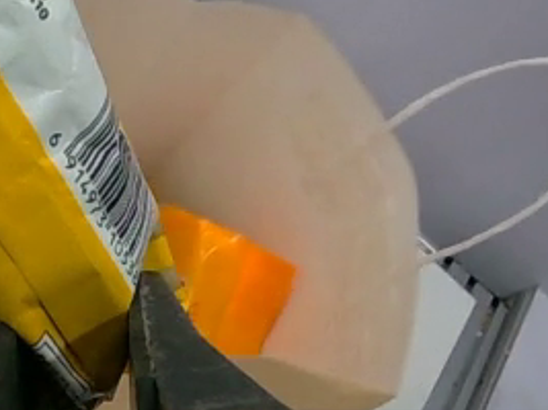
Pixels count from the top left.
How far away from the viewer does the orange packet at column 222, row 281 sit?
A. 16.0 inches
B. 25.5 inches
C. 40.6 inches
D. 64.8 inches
A

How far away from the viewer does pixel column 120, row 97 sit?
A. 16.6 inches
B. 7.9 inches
A

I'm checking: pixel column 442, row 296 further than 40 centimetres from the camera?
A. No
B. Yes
B

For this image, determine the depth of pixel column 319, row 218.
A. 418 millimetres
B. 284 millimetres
A

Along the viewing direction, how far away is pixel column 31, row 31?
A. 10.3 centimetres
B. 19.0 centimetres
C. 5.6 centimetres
A

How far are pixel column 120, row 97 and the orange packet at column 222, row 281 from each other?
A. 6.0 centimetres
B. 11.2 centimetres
B

